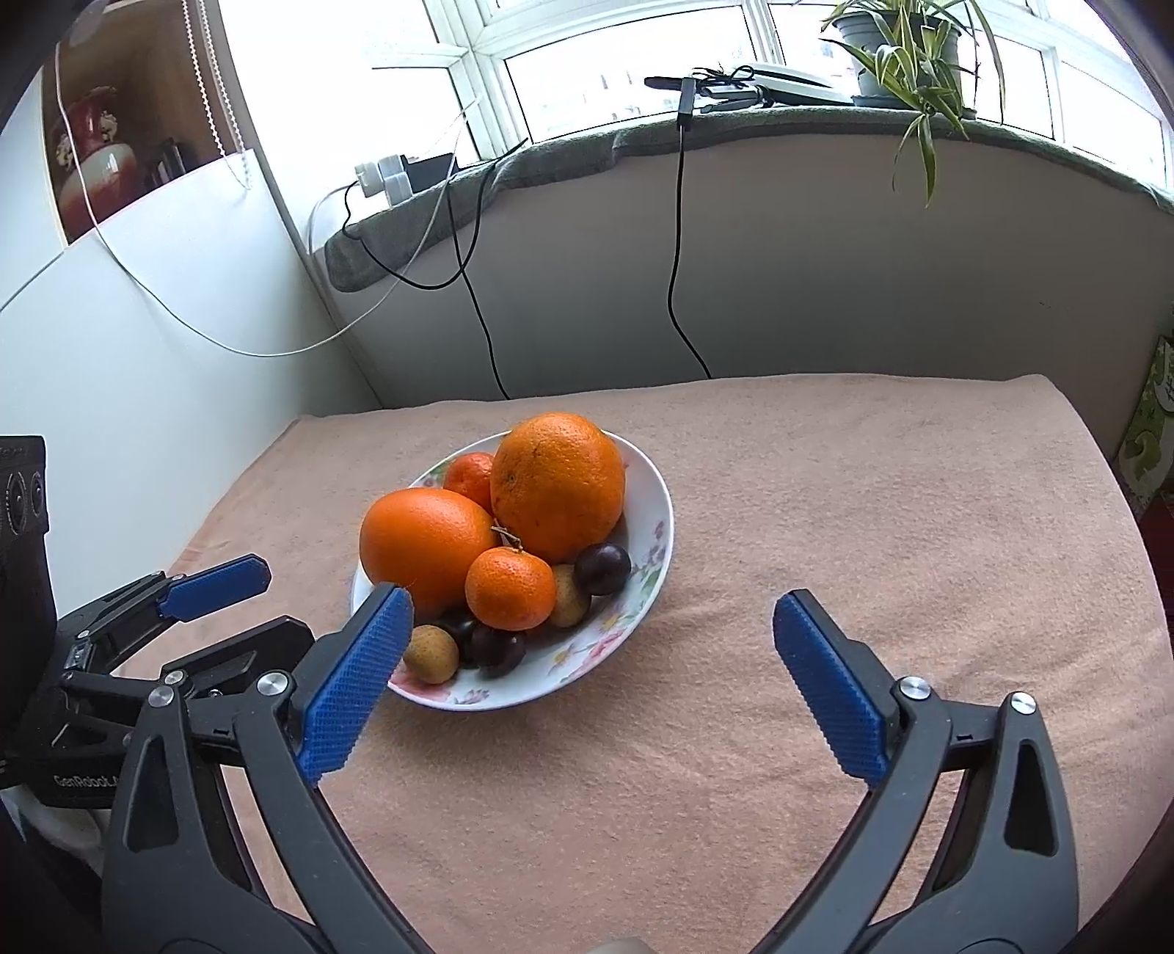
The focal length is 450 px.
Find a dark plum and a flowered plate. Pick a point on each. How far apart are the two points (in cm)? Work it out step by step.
Dark plum: pixel (605, 564), depth ≈ 18.8 cm
Flowered plate: pixel (560, 657), depth ≈ 17.4 cm
Difference in the image plane ≈ 4.2 cm
Depth difference = 18.8 - 17.4 = 1.4 cm
Total distance = √(difference in the image plane² + depth difference²) = √(4.2² + 1.4²) = 4.4 cm
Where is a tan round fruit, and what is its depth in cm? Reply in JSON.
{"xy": [430, 657], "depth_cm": 16.7}
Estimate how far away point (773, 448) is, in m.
0.256
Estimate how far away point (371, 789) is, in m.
0.156
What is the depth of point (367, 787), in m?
0.157
